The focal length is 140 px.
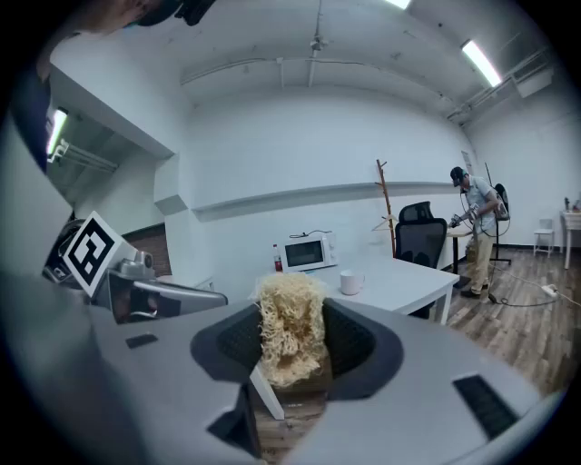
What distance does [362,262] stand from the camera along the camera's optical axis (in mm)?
961

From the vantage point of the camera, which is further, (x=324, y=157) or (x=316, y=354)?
(x=324, y=157)

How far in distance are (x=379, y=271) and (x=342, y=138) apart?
145.1 centimetres

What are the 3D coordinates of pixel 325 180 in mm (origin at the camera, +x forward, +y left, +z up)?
(1341, -317, 521)

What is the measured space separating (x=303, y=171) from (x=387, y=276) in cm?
118.2

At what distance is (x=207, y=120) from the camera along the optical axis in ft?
4.29

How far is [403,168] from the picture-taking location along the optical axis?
1.36m

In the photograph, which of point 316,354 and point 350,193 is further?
point 350,193

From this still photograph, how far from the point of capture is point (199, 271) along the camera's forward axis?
4.245 ft

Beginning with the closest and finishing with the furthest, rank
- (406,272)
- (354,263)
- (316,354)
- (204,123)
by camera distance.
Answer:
1. (316,354)
2. (406,272)
3. (354,263)
4. (204,123)

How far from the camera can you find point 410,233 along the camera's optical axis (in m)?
0.96

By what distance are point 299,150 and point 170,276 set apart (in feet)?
6.65

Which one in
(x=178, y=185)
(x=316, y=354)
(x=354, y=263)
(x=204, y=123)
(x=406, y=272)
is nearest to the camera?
(x=316, y=354)

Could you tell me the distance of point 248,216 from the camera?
1451mm

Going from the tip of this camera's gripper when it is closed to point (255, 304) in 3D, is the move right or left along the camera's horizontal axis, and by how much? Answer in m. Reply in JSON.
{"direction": "left", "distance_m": 0.021}

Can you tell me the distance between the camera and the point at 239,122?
1.32m

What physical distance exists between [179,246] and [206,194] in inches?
25.86

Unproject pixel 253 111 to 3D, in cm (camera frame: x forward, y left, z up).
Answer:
(132.7, 50.0, 146.9)

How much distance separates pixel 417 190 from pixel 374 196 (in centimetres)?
77.0

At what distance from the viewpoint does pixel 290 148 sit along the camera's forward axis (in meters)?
1.34

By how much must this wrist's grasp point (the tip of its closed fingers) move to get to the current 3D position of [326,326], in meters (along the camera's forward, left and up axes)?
(-0.016, -0.031, -0.020)

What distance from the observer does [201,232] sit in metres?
1.43

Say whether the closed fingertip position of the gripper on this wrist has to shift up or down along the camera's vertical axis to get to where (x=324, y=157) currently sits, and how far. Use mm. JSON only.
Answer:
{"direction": "up", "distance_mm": 839}

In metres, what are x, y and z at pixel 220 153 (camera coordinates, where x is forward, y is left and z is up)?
(1.318, 0.842, 0.883)

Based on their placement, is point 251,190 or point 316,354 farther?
point 251,190

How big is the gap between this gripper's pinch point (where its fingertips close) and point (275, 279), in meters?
0.02

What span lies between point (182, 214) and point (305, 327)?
5.659ft
